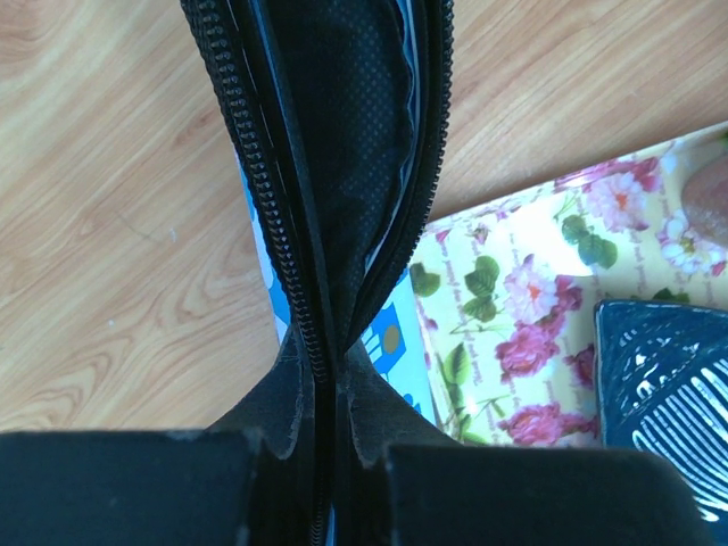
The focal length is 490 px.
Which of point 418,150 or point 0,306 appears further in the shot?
point 0,306

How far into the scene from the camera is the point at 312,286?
0.098 metres

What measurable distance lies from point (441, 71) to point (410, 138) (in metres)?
0.014

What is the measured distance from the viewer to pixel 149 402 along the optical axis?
28.4cm

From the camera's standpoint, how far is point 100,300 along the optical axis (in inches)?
10.60

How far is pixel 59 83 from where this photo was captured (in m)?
0.244

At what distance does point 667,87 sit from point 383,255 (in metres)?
0.232

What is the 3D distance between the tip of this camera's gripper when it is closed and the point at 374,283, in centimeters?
4.2

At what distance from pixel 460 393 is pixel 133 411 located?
194 millimetres

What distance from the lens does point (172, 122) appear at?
0.825 feet

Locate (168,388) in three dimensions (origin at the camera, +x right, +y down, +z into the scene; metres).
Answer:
(-0.116, 0.068, 0.283)

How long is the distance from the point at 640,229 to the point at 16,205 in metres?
0.340

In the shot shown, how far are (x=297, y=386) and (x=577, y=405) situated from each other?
0.247 metres

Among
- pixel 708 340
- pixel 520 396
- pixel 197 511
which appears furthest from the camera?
pixel 520 396

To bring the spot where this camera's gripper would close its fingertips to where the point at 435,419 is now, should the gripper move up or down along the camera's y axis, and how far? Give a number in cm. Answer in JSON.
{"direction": "down", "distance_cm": 6.7}

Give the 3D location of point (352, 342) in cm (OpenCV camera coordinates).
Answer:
(-0.3, 1.6, 11.2)

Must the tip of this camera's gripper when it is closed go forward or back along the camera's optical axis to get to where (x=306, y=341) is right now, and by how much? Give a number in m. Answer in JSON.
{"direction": "back", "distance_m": 0.047}

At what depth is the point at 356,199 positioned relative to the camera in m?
0.104

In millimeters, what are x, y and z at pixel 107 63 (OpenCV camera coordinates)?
(-132, -108, 243)

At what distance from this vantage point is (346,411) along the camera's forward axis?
3.28 inches

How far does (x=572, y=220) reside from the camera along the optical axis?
0.886 feet

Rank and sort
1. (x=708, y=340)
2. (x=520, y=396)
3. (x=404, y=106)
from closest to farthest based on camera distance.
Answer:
(x=404, y=106)
(x=708, y=340)
(x=520, y=396)

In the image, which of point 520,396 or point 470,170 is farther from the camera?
point 520,396

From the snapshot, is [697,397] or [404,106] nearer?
[404,106]

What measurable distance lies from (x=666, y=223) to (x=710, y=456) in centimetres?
13.1

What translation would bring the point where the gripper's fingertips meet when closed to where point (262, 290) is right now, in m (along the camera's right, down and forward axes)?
(-0.046, -0.009, 0.124)

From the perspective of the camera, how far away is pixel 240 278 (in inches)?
10.67
